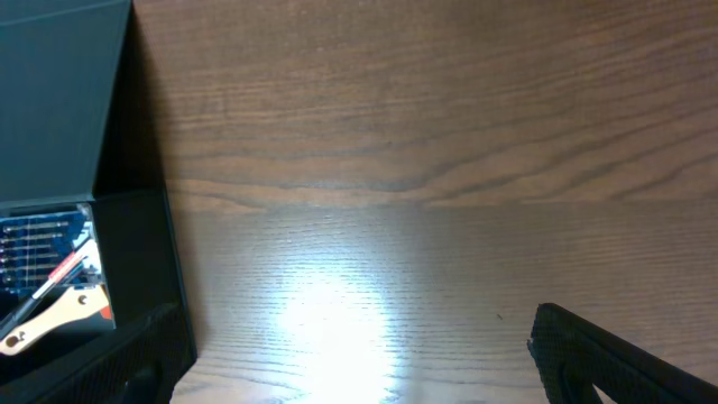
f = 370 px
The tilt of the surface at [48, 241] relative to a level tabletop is 2 deg.
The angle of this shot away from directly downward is 13 deg.
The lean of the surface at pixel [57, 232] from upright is 86 deg.
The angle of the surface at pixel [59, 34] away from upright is 63 deg.
